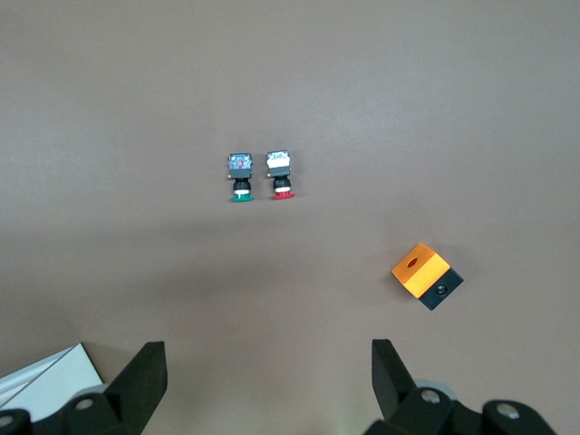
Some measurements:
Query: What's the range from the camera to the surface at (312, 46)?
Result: I'd say 55.9 cm.
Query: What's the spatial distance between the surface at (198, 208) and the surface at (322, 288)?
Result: 25.8 cm
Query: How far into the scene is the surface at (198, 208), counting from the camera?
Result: Estimated at 60.7 cm.
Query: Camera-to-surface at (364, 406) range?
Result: Roughly 66.8 cm.
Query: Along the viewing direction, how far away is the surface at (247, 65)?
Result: Roughly 56.6 cm from the viewpoint.
